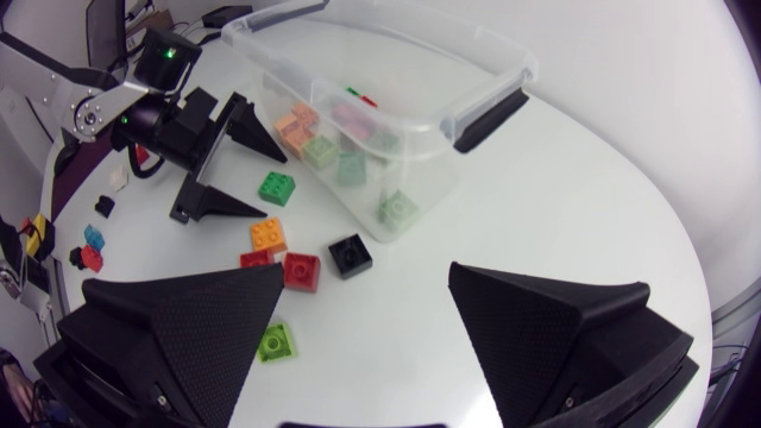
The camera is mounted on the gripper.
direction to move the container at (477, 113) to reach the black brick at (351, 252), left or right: left
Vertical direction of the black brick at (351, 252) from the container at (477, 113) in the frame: down
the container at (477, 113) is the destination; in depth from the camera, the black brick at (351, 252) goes closer
